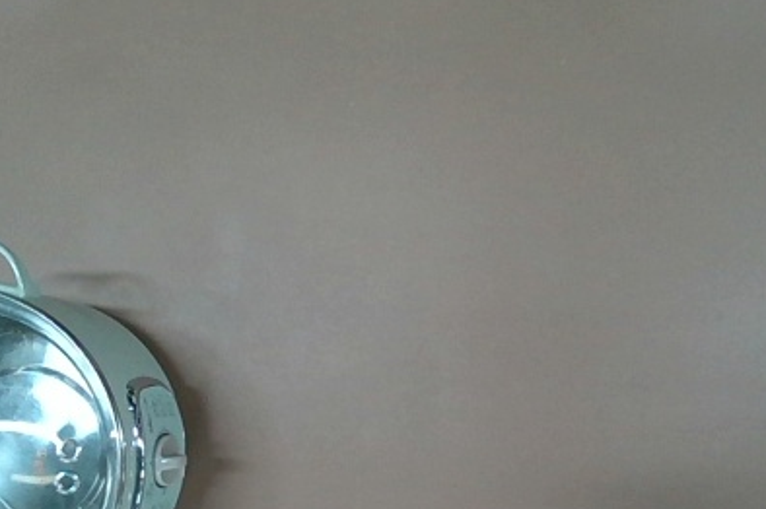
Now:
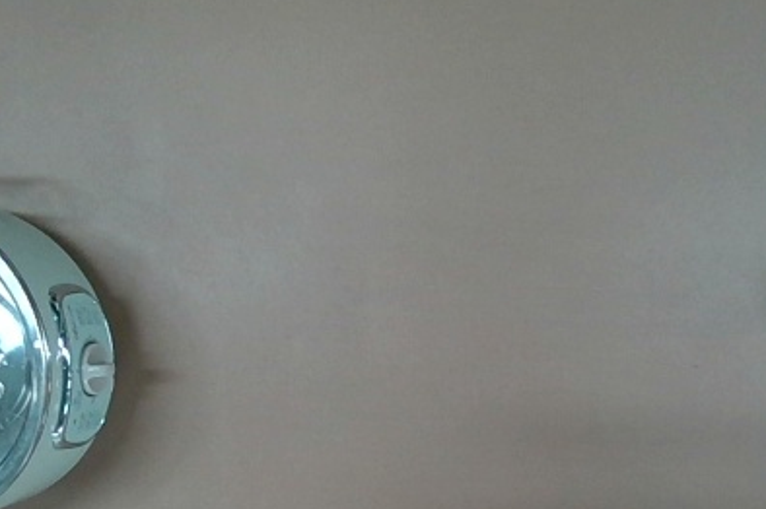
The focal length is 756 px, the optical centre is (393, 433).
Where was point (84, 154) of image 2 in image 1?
[165, 250]
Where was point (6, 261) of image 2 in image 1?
[85, 352]
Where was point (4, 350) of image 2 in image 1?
[81, 440]
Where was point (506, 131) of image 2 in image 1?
[579, 224]
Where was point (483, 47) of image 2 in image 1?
[555, 144]
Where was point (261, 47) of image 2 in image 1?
[337, 148]
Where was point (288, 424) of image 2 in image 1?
out of view
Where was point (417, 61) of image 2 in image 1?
[489, 158]
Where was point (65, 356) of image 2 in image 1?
[139, 446]
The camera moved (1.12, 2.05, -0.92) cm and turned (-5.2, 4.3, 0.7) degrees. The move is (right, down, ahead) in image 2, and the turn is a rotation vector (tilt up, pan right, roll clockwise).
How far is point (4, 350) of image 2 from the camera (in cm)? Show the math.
Match in image 1: (81, 440)
Lens distortion: small
With the camera's turn undone = (81, 440) rotated by (5.2, -4.3, -0.7) degrees = (11, 375)
Parallax in y = 375 - 350 = 25 px
Pixels from centre = 375 - 433 = -58 px
Depth = (focal length · move down - pixels from centre · move ahead) / parallax = (756 · 2.05 - (-58) · (-0.92)) / 25 = (1549.8 - 53.36) / 25 = 1496.44 / 25 = 59.9 cm
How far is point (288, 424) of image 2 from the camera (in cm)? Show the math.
Match in image 1: out of view, so can't triangulate
Depth ≈ 65.2 cm
